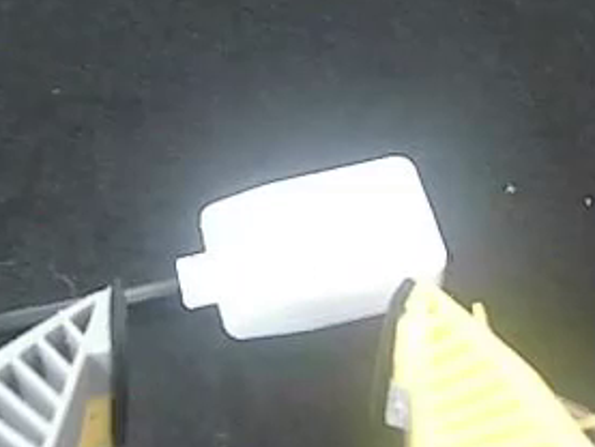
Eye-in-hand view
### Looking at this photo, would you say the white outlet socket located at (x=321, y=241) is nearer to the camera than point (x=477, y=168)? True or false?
true

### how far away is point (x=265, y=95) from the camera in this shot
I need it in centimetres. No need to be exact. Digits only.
25

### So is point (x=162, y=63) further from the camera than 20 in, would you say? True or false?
false

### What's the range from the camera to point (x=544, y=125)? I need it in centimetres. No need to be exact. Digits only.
25

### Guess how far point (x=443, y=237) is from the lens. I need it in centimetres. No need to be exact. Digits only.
23

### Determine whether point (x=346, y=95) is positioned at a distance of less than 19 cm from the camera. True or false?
false

